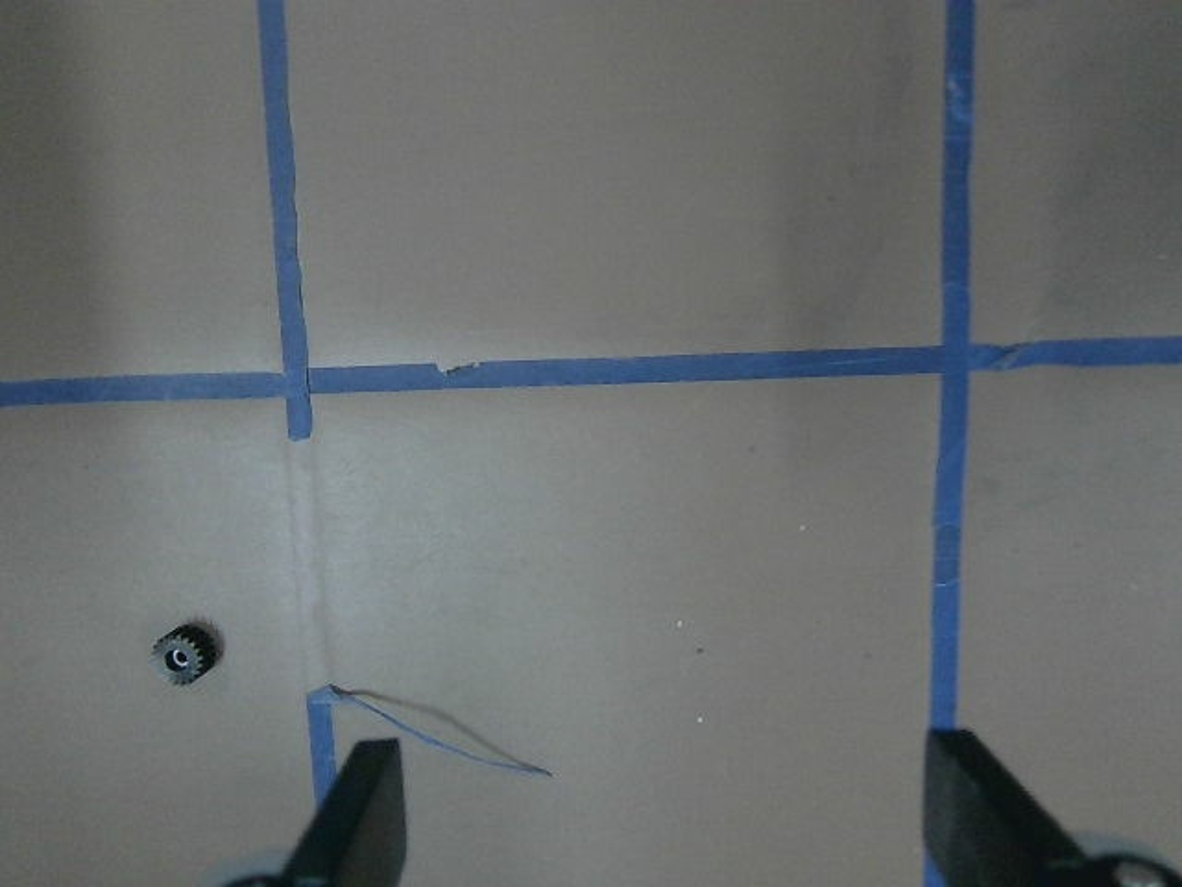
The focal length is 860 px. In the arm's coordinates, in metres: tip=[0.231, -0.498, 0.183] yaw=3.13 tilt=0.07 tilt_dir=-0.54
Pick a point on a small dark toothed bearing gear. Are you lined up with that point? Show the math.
Small dark toothed bearing gear: pixel (187, 651)
Going straight down, the gripper lands at: (655, 559)
Error right in the picture ≈ -0.185 m
Error up in the picture ≈ -0.033 m
Picture right, in the arm's axes = (cos(yaw), sin(yaw)) = (cos(3.13), sin(3.13)) = (-1.000, 0.012)
Picture up, in the arm's axes = (-sin(yaw), cos(yaw)) = (-0.012, -1.000)
Move = error right × picture right + error up × picture up = -0.185 × (-1.000, 0.012) + (-0.033) × (-0.012, -1.000) = (0.185, 0.031) m
Goal = tip + move = (0.231, -0.498) + (0.185, 0.031) = (0.416, -0.467) m
Length of the move = √(0.185² + 0.031²) = 0.188 m
Lined up (within 0.02 m)? 0.188 ≥ 0.02, so no
